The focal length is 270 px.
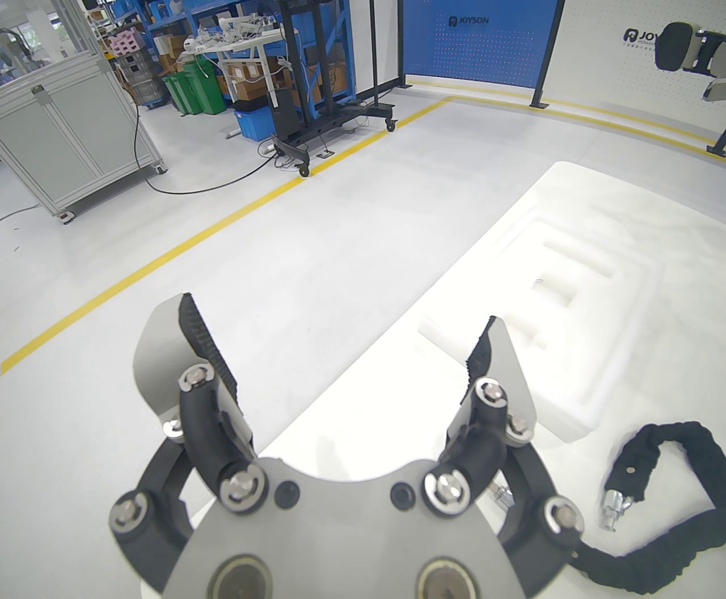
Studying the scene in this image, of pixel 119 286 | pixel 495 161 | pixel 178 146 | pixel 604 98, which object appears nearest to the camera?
pixel 119 286

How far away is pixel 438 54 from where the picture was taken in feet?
8.865

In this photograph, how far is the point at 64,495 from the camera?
2.614 ft

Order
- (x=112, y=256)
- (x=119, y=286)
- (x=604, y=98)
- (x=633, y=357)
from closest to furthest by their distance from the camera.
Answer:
(x=633, y=357) → (x=119, y=286) → (x=112, y=256) → (x=604, y=98)

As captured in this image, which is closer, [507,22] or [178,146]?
[507,22]

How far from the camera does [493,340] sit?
3.99 inches

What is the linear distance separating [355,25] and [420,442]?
3471mm

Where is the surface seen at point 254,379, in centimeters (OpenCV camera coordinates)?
(-34.1, 27.5, 99.1)

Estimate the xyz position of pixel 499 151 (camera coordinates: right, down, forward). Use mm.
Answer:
(1105, -1115, 1903)

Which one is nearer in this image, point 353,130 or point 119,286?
point 119,286

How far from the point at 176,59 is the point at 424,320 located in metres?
5.771

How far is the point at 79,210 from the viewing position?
6.978ft

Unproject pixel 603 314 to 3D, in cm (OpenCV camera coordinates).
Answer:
(31.6, 1.2, 31.7)

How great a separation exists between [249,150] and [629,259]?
109.23 inches

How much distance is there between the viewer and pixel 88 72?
1.682 m

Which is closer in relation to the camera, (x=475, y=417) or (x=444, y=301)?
(x=475, y=417)

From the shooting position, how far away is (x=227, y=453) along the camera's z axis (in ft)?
0.225

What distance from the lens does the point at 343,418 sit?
30.1cm

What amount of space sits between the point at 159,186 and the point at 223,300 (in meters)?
1.640

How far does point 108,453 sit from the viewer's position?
0.876 m

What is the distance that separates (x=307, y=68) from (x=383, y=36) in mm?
1122

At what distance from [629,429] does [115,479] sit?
1272 mm

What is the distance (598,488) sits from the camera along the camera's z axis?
237 millimetres
